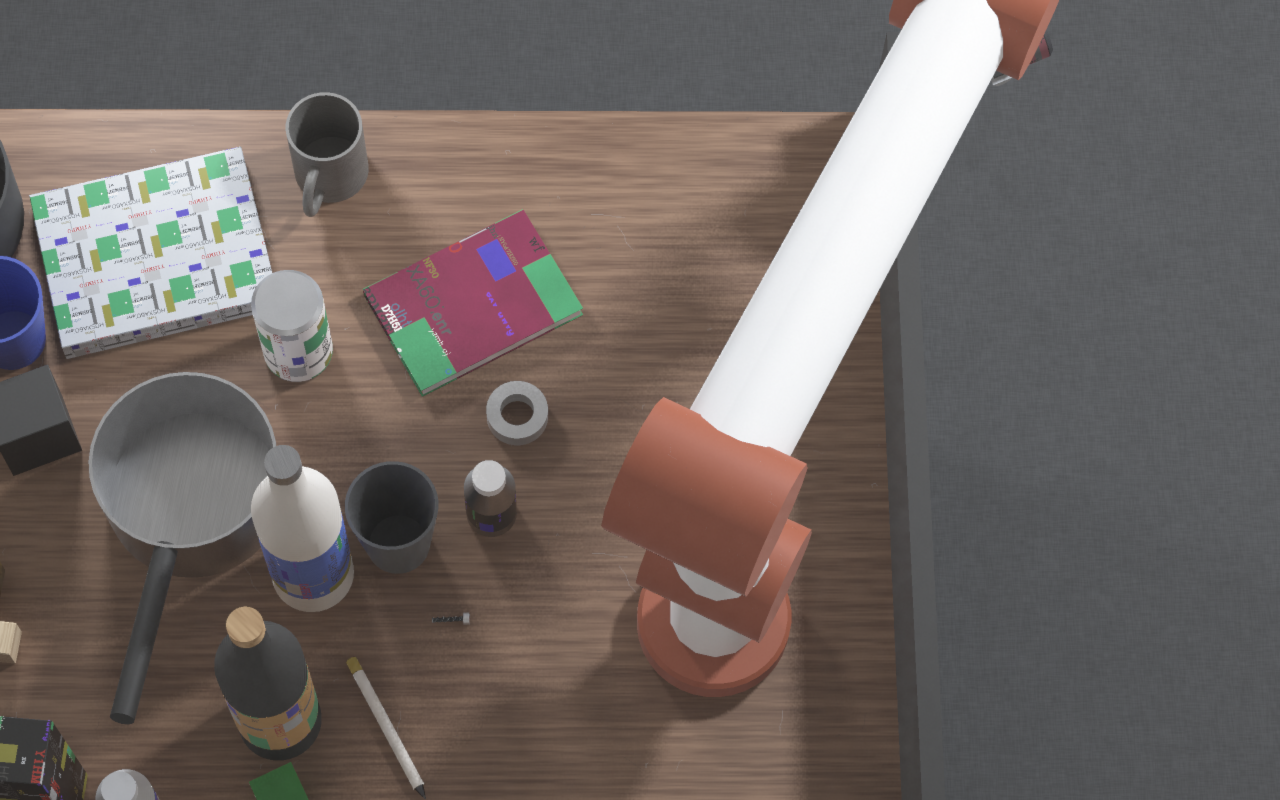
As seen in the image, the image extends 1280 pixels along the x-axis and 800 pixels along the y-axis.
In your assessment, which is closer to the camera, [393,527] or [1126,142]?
[393,527]

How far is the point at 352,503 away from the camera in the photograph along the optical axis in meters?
2.539

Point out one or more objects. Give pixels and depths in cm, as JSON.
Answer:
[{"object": "bottle", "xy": [267, 686], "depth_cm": 235.7}]

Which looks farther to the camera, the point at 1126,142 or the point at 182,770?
the point at 1126,142

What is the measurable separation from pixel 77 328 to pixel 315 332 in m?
0.244

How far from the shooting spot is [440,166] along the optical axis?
2.767 m

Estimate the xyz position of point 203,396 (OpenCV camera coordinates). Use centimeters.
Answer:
(-40.7, -0.3, 262.3)

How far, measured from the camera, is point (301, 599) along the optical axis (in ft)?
8.408

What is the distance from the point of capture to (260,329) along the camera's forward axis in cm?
258.3

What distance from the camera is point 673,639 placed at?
256.0cm

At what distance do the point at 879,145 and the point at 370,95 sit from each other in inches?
65.84

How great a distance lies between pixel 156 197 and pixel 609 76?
1.153 m

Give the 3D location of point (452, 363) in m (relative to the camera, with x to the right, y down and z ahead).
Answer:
(-0.178, -0.035, 2.673)

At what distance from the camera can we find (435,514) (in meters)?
2.520

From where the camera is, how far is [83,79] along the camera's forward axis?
373.8 centimetres

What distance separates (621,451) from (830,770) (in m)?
0.362

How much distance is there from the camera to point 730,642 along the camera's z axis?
252.1cm

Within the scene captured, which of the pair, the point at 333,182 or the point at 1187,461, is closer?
the point at 333,182
